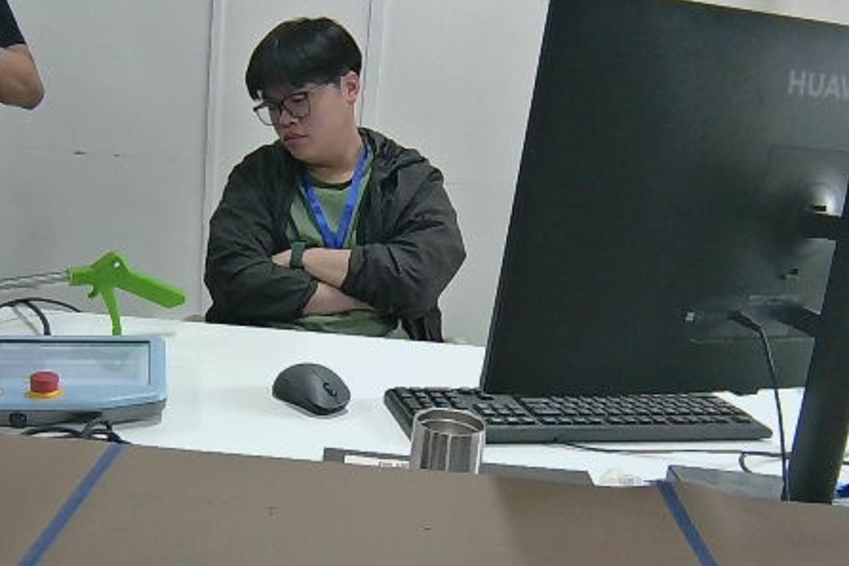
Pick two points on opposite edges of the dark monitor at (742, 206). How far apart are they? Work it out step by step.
True span ≈ 31.1 cm
Endpoints: (714, 390), (773, 15)
Span in pixels = √((773 − 714)² + (390 − 15)²) = 380 px
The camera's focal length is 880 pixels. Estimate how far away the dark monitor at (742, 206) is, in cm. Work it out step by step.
Distance from the camera = focal length × true span ÷ span in pixels = 880 × 31.1 ÷ 380 = 72.0 cm
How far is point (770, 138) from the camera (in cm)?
70.2
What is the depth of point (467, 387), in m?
1.09
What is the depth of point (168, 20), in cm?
238.7
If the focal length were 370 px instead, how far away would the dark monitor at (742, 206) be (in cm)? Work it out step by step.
Distance from the camera = focal length × true span ÷ span in pixels = 370 × 31.1 ÷ 380 = 30.3 cm
